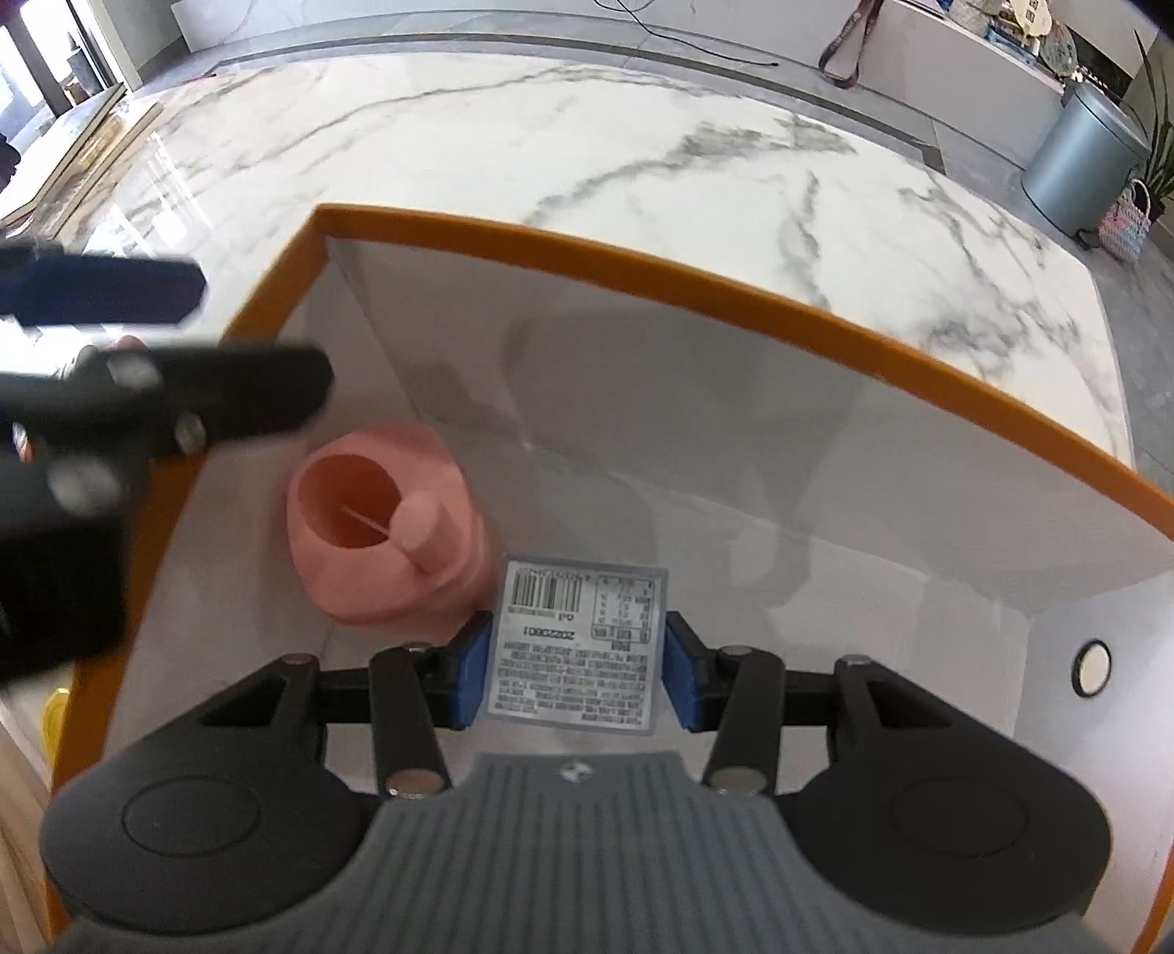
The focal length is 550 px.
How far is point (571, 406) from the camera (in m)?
0.17
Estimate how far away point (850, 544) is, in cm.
19.1
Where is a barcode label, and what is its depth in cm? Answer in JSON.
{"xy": [579, 646], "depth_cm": 12.5}
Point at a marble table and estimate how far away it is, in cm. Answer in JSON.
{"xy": [587, 147], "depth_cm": 28.8}
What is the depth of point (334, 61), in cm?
36.0
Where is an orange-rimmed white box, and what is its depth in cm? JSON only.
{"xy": [660, 271], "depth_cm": 10.5}
